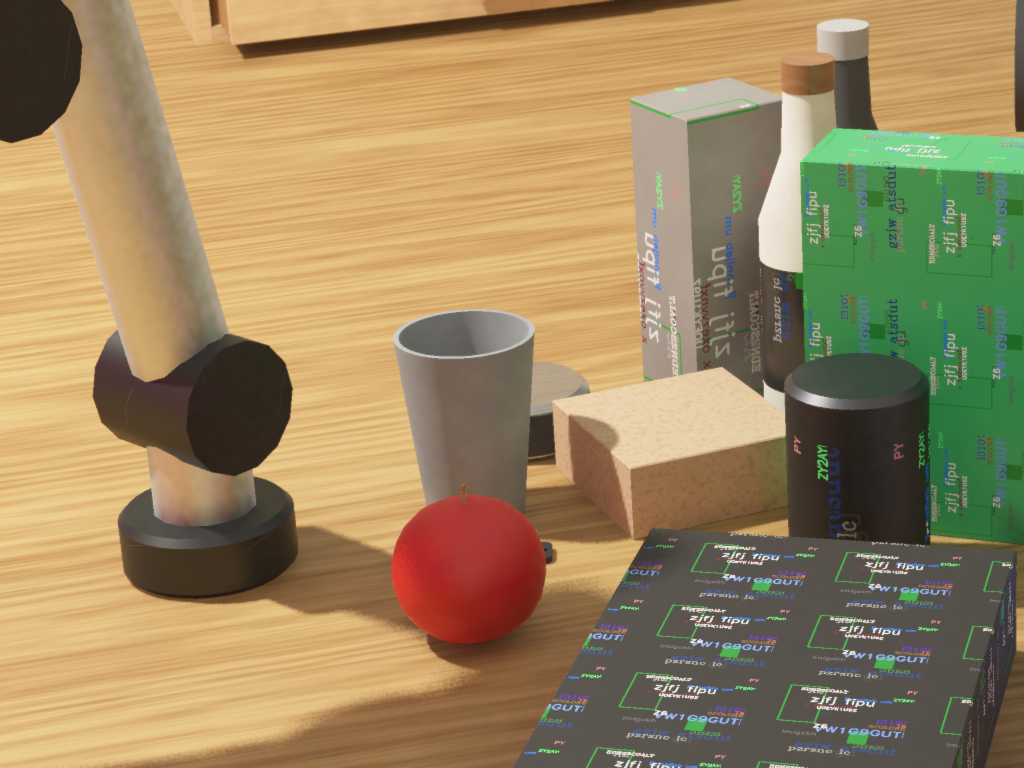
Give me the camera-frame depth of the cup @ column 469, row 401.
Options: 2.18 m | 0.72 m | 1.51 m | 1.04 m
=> 1.51 m
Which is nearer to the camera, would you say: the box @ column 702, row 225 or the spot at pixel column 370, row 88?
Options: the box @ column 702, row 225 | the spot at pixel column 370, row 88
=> the box @ column 702, row 225
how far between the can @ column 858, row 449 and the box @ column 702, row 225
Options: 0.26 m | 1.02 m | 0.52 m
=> 0.26 m
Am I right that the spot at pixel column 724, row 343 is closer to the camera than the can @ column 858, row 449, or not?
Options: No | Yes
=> No
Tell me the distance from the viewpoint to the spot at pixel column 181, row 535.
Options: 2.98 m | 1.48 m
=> 1.48 m
